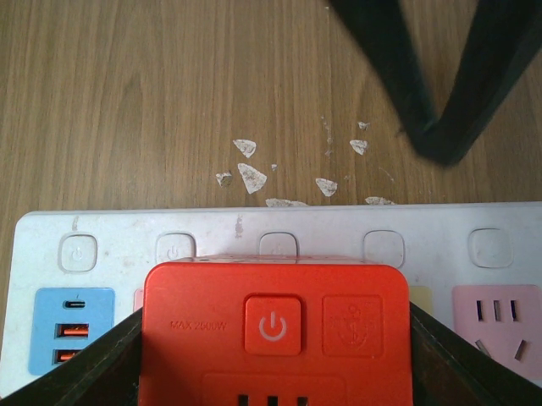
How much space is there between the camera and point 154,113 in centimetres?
18.1

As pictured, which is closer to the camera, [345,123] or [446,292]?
[446,292]

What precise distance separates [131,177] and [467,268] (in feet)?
0.53

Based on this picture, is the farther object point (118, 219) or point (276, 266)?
point (118, 219)

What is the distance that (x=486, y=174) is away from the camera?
0.16m

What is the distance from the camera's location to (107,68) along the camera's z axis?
0.19m

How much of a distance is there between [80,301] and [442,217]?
15.1 cm

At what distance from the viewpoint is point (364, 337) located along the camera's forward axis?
70 mm

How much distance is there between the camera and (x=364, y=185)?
0.548 ft

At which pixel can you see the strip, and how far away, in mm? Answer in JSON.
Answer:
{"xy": [276, 330], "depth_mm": 69}

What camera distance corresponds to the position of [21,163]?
18.1 centimetres

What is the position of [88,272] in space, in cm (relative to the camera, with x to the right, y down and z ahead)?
(-7.7, 2.9, 13.7)

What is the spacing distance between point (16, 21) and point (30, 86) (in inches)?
1.75

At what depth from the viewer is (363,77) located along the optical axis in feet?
0.58

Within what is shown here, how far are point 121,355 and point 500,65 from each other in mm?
100

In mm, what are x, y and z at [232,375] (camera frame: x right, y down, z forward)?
(-8, 36, 69)

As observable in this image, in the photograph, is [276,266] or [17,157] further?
[17,157]

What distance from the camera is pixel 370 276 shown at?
72mm
